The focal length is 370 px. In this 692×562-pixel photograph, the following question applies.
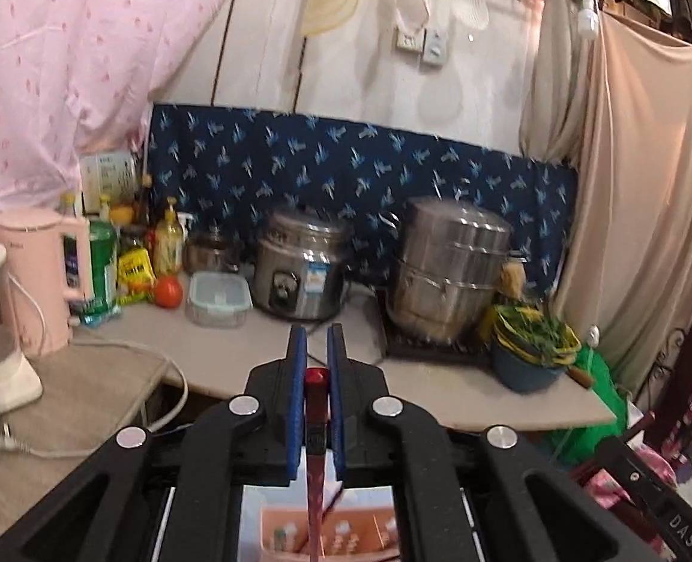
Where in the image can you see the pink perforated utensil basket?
(328, 550)

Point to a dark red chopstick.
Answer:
[316, 448]

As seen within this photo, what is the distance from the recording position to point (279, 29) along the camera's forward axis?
1004 millimetres

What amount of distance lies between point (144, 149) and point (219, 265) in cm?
49.5

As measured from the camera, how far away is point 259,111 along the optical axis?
1002 mm

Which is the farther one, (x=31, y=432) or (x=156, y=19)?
(x=156, y=19)

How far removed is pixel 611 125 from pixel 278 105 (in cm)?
109.8

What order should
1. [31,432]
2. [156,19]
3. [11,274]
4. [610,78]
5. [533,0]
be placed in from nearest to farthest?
[31,432] → [11,274] → [156,19] → [610,78] → [533,0]

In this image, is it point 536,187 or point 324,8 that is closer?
point 324,8

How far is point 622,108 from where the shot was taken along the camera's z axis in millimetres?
858

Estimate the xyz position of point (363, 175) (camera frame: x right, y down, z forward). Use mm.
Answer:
(55, -316, 1079)

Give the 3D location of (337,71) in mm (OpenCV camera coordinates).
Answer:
(-18, -681, 1068)

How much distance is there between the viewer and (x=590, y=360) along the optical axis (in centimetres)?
91.0

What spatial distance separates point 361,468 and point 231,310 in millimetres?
782

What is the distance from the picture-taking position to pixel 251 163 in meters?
1.069

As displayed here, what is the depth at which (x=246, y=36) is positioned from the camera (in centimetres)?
100.6

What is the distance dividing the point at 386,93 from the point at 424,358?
0.837 meters

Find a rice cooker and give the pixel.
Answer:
(301, 272)

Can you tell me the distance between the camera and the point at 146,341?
0.698 metres

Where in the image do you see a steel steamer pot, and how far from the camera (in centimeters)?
[454, 266], 79.8 centimeters

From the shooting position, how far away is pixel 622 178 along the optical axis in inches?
36.34
